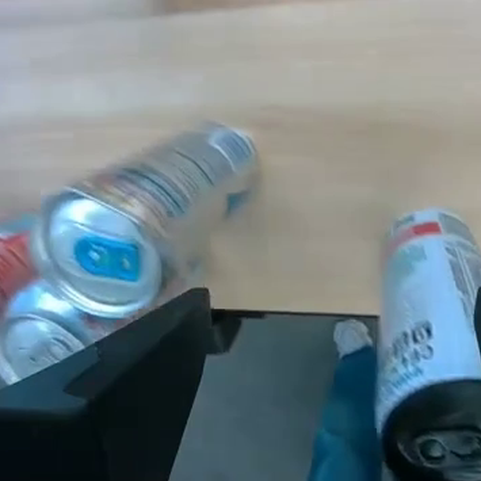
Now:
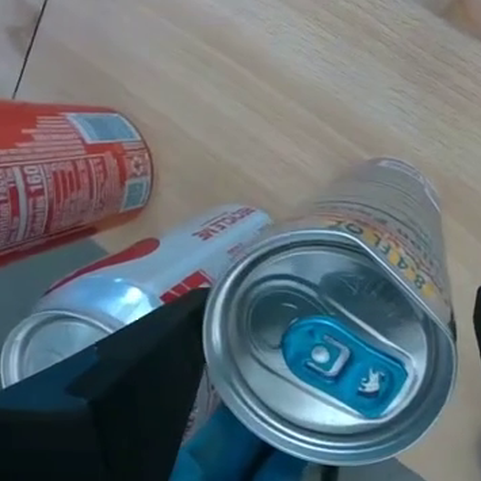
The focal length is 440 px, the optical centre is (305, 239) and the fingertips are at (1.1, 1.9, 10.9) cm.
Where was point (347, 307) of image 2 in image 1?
[98, 226]
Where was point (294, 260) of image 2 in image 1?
[66, 210]
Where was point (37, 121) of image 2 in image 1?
out of view
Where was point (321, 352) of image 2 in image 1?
[94, 254]
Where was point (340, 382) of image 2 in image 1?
[113, 271]
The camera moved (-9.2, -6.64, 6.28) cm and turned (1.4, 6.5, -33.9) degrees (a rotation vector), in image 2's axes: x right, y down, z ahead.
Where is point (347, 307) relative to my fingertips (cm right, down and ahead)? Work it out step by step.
In image 1: (98, 226)
Lens distortion: small
With the camera's turn undone = (98, 226) rotated by (-1.4, -6.5, 33.9) degrees = (80, 101)
Parallax in x = 80 - 347 = -267 px
Pixels from centre = 80 - 305 = -225 px
Depth = (focal length × move right - pixels from centre × move ahead) / parallax = (440 × (-9.2) - (-225) × 6.28) / (-267) = (-4048 - (-1413)) / (-267) = -2635 / (-267) = 9.9 cm
Right of the camera = (x - centre x) × depth / focal length = (347 - 305) × 9.9 / 440 = 0.9 cm
Down from the camera = (y - centre y) × depth / focal length = (307 - 239) × 9.9 / 440 = 1.5 cm
Offset = (right, down, depth) - fingertips = (0.9, 1.5, 9.9) - (1.1, 1.9, 10.9) = (-0.2, -0.4, -1.0) cm
Is that point where the fingertips would close? yes
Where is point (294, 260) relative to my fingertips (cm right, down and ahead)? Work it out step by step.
In image 1: (66, 210)
Lens distortion: small
With the camera's turn undone = (66, 210) rotated by (-1.4, -6.5, 33.9) degrees = (60, 68)
Parallax in x = 60 - 294 = -234 px
Pixels from centre = 60 - 305 = -245 px
Depth = (focal length × move right - pixels from centre × move ahead) / parallax = (440 × (-9.2) - (-245) × 6.28) / (-234) = (-4048 - (-1538.6)) / (-234) = -2509.4 / (-234) = 10.7 cm
Right of the camera = (x - centre x) × depth / focal length = (294 - 305) × 10.7 / 440 = -0.3 cm
Down from the camera = (y - centre y) × depth / focal length = (260 - 239) × 10.7 / 440 = 0.5 cm
Offset = (right, down, depth) - fingertips = (-0.3, 0.5, 10.7) - (1.1, 1.9, 10.9) = (-1.4, -1.4, -0.2) cm
Is that point where the fingertips would close? maybe
